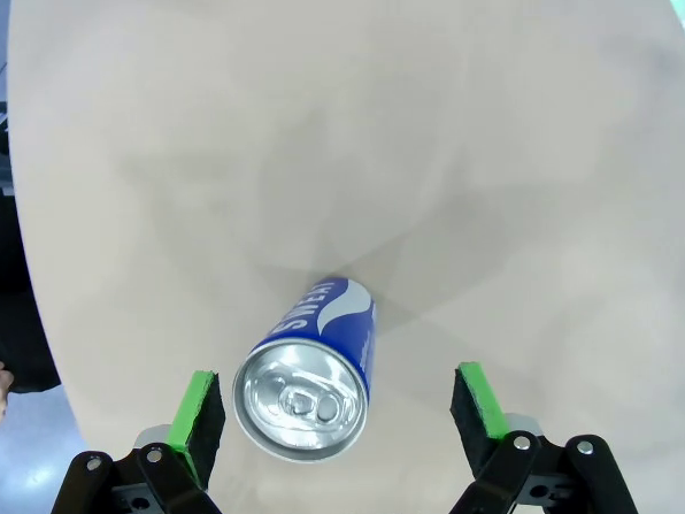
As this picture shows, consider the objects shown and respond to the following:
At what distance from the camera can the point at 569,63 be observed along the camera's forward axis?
0.240 metres

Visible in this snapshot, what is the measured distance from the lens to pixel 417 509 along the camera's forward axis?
0.954 ft

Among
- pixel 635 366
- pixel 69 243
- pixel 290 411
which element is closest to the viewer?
pixel 290 411

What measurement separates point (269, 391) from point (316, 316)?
4.0 centimetres

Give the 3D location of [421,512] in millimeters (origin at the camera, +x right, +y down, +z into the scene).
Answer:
(65, 207, 291)

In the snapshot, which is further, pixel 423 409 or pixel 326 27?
pixel 423 409

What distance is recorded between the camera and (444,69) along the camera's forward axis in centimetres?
25.0

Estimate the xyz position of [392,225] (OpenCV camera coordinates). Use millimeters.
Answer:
(32, -20, 266)

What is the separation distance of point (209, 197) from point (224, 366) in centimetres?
12.2

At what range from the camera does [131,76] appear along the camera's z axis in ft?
0.887

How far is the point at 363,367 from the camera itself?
0.512 ft

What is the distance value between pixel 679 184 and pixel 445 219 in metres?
0.195

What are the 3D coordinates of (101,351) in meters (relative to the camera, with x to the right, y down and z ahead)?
(-0.199, 0.078, 0.300)

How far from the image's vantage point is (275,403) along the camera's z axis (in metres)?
0.151

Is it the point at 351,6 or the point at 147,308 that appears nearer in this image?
the point at 351,6

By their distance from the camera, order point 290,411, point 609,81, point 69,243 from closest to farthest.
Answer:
point 290,411 → point 609,81 → point 69,243

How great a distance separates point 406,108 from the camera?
256 mm

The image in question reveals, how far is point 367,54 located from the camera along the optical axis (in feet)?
0.833

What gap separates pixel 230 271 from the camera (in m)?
0.280

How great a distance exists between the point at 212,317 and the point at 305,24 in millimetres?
216

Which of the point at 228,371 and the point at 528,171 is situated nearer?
the point at 528,171

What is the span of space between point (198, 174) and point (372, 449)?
235 millimetres

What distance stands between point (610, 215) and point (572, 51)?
0.119 m
